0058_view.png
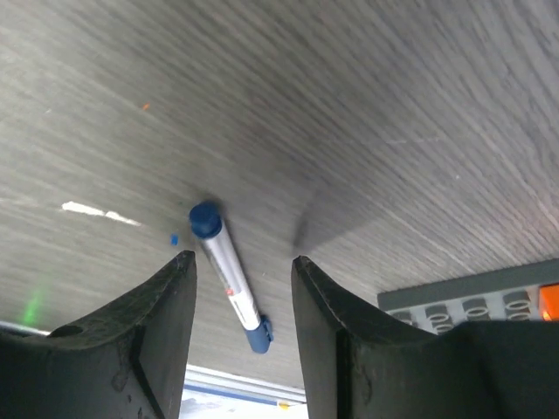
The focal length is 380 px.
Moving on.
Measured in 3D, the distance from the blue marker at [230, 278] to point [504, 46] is 0.116 m.
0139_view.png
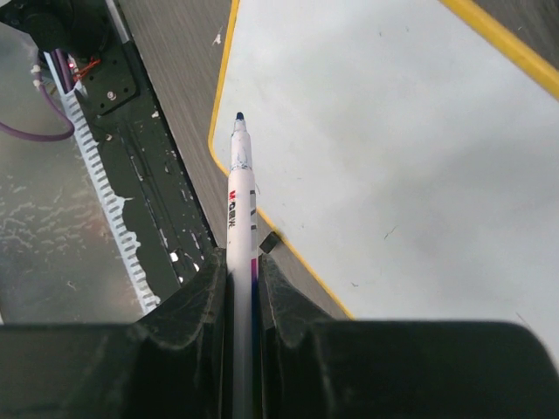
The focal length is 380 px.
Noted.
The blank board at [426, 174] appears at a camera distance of 0.247 m.
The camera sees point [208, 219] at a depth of 0.450 m.
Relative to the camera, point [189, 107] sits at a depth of 0.450 m.
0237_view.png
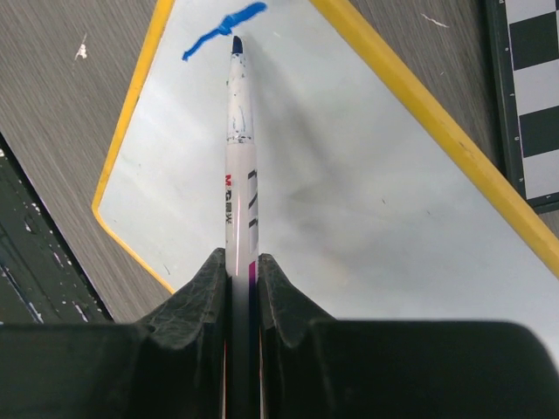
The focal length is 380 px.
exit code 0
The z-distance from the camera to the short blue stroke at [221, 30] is 0.126 m.
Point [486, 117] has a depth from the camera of 0.340 m.
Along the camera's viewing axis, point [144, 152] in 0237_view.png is 0.203 m out.
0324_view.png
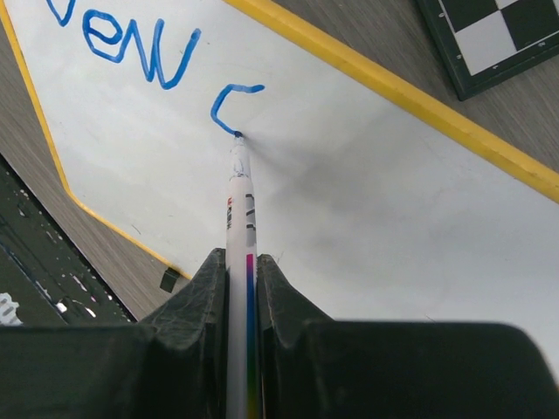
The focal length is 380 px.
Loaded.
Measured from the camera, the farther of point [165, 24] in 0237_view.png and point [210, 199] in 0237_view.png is point [210, 199] in 0237_view.png.
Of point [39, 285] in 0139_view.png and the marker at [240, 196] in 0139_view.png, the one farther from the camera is point [39, 285] in 0139_view.png.
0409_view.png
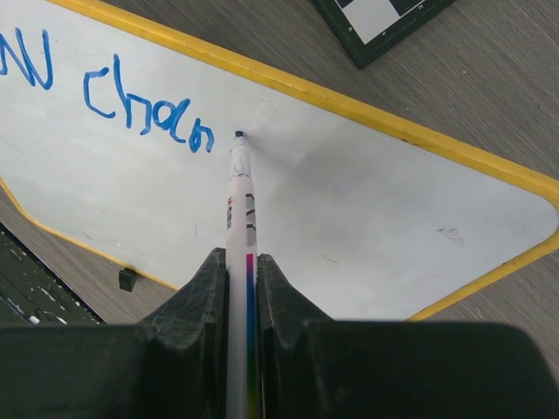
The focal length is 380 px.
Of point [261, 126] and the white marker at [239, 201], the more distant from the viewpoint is point [261, 126].
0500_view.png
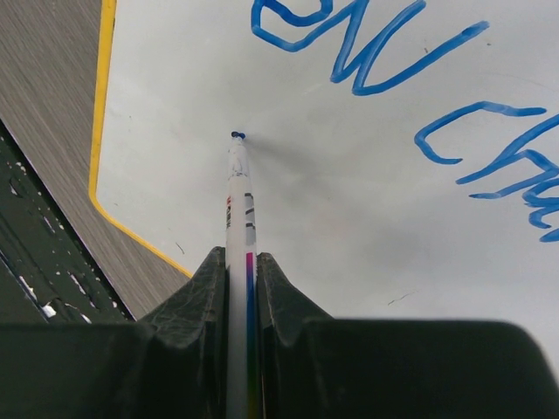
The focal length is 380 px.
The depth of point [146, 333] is 0.039 m.
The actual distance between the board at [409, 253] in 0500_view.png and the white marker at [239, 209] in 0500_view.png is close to 0.092 m.
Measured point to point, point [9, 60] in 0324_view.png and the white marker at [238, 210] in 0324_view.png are 0.363 m apart.
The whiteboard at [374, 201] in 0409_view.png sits 0.176 m from the camera.
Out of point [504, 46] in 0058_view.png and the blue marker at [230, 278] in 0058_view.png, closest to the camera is point [504, 46] in 0058_view.png.
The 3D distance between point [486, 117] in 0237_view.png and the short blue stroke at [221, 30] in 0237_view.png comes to 0.292 m.
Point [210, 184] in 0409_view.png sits 0.209 m from the camera.
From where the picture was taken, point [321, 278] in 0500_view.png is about 0.228 m away.
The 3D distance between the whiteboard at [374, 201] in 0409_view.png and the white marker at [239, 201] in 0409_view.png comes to 0.070 m.
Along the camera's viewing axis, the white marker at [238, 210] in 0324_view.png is 0.132 m out.
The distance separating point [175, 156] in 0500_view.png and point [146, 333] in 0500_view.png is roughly 0.176 m.
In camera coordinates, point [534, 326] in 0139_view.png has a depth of 0.272 m.
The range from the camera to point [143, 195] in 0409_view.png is 0.243 m.
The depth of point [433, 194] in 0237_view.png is 0.126 m.
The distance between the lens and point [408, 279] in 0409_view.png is 0.215 m.
